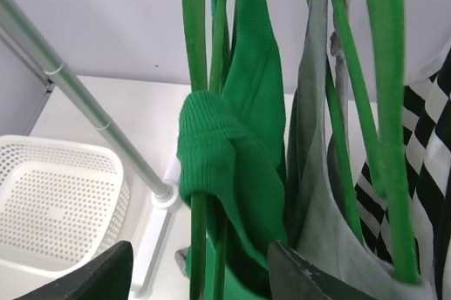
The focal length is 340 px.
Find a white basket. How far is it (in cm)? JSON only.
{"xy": [37, 205], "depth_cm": 70.2}
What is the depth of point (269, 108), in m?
0.23
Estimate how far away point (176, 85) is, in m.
0.75
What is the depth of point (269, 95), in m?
0.23
